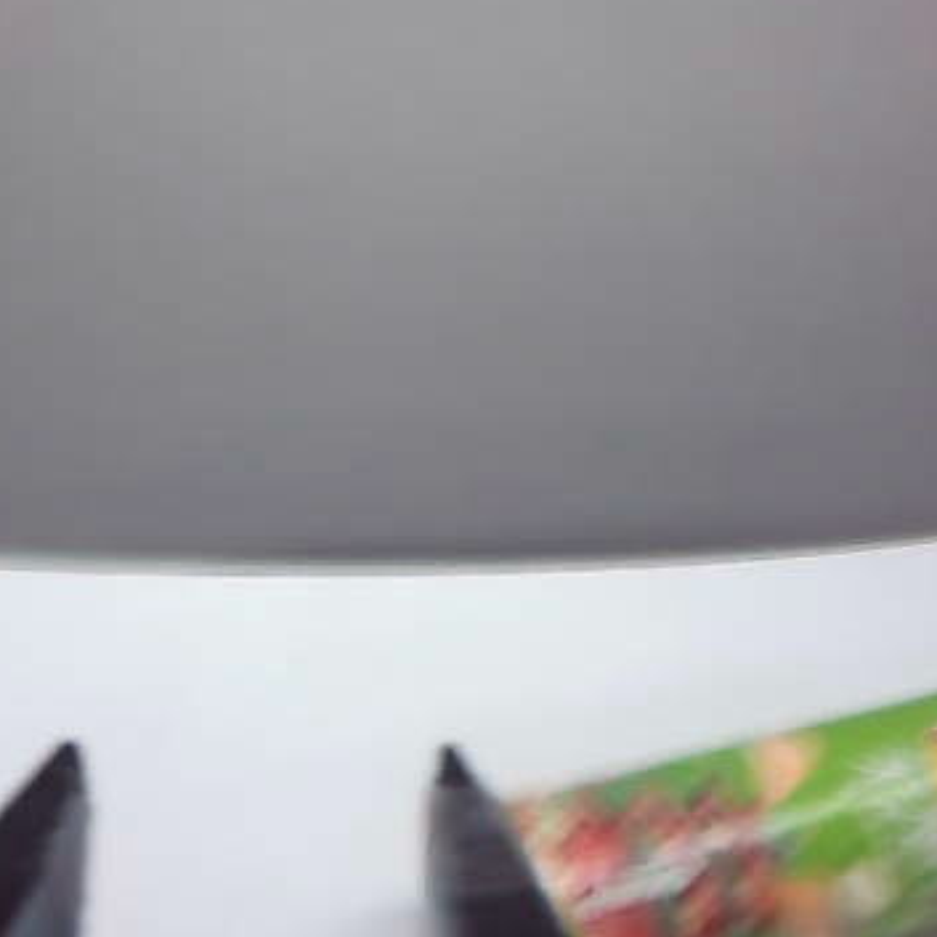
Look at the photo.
[request] how far forward along the gripper's pointing direction is the tub @ (829,821) relative to the finger tips
a. 17 centimetres b. 6 centimetres c. 10 centimetres
[reply] a.
[request] State the lateral offset of the tub @ (829,821) with respect to the gripper tips.
a. 14 centimetres left b. 14 centimetres right
[reply] b.
[request] Compute the up-down displacement of the tub @ (829,821) from the gripper's pointing axis in the gripper's frame.
a. 21 centimetres down b. 21 centimetres up
[reply] a.
